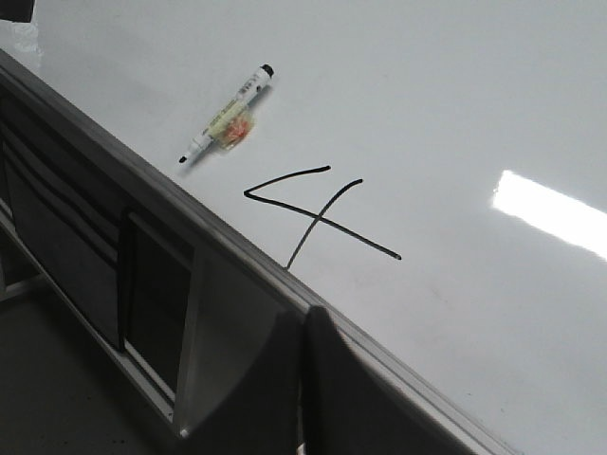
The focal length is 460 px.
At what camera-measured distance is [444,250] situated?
37.4cm

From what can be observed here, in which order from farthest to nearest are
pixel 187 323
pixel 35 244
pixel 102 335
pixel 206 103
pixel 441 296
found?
1. pixel 35 244
2. pixel 102 335
3. pixel 187 323
4. pixel 206 103
5. pixel 441 296

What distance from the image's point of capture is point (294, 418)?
0.070m

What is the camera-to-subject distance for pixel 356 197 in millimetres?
413

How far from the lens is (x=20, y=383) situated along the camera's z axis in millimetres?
1182

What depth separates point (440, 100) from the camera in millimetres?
424

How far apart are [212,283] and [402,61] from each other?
326 millimetres

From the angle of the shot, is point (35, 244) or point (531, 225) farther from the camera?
point (35, 244)

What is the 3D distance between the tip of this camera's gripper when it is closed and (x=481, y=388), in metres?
0.263

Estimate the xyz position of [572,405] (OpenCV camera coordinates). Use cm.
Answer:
(17.7, 12.6, 31.3)

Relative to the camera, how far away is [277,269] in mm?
409

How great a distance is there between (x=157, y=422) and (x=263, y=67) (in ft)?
3.224

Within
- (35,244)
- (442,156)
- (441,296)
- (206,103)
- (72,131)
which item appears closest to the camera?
(441,296)

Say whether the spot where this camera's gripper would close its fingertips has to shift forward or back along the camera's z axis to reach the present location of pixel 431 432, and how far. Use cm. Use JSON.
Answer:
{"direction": "forward", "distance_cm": 21.2}

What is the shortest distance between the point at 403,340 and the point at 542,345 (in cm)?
9.6

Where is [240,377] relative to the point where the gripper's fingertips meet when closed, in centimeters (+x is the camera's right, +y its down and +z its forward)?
(-8.7, 17.4, 48.1)

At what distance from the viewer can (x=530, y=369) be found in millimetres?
328

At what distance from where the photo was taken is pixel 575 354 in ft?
1.060

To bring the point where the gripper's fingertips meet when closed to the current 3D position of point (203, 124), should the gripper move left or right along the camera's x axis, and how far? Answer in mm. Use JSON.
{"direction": "left", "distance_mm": 113}

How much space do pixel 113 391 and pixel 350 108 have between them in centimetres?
106.9

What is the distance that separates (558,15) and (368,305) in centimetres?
31.1

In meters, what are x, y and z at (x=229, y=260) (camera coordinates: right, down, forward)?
(-0.073, 0.040, 0.435)

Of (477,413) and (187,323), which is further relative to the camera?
(187,323)

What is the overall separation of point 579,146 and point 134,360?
2.328 ft

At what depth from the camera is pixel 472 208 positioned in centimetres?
38.0

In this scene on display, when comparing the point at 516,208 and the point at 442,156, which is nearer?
the point at 516,208

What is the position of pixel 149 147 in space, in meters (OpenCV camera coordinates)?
(-0.174, -0.077, 0.512)
